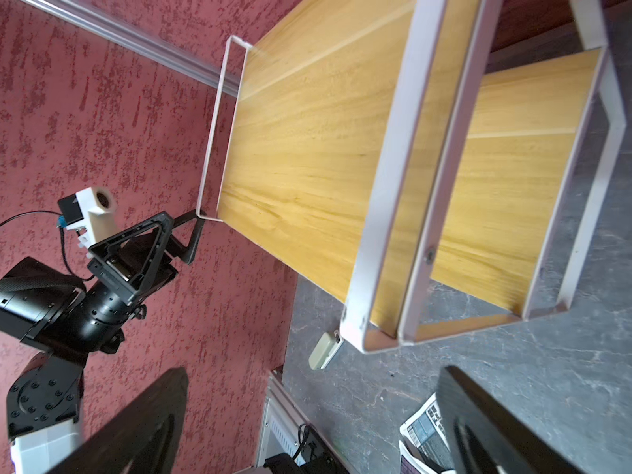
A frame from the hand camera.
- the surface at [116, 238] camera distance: 26.8cm
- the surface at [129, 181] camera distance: 56.5cm
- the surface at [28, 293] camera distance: 28.0cm
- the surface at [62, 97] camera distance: 48.7cm
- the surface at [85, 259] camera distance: 53.5cm
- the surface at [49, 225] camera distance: 49.8cm
